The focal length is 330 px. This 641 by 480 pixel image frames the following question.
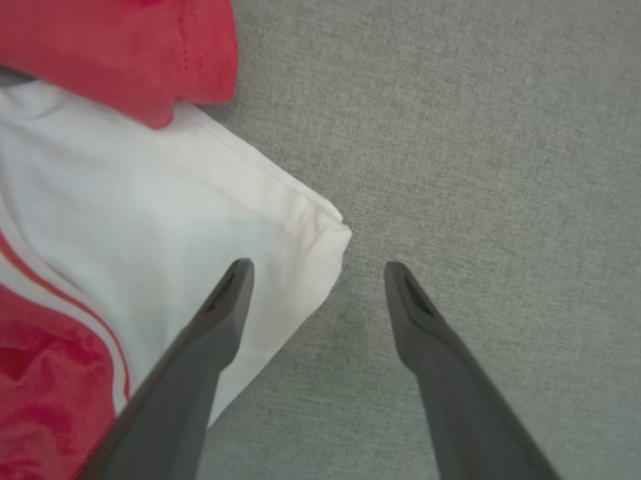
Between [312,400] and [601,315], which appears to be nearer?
[312,400]

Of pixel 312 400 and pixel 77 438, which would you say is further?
pixel 312 400

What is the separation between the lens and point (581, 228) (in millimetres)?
162

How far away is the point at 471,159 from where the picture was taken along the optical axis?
5.81 inches

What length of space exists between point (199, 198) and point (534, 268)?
0.152 m

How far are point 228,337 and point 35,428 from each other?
0.092 m

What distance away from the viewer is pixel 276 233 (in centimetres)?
12.5

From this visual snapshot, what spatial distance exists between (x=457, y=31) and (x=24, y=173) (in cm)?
18.1

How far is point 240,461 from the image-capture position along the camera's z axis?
137 mm

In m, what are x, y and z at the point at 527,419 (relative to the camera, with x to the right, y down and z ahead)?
(0.101, 0.087, 0.161)

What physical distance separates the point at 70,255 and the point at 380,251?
0.386 ft

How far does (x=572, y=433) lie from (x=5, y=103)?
0.926 ft

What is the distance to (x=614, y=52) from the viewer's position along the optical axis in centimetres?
16.7

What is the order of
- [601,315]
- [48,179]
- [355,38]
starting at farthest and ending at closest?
[601,315]
[355,38]
[48,179]

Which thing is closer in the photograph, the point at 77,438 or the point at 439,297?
the point at 77,438

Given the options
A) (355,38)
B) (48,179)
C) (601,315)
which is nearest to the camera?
(48,179)

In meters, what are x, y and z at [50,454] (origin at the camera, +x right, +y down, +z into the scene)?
(-0.097, 0.078, 0.110)

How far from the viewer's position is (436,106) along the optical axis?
5.65 inches

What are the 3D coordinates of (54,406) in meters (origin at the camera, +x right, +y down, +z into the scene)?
(-0.094, 0.059, 0.108)

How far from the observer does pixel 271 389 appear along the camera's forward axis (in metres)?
0.137

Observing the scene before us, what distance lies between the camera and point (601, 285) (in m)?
0.167

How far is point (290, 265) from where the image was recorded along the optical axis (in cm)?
12.7

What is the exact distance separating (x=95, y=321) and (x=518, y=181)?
185mm
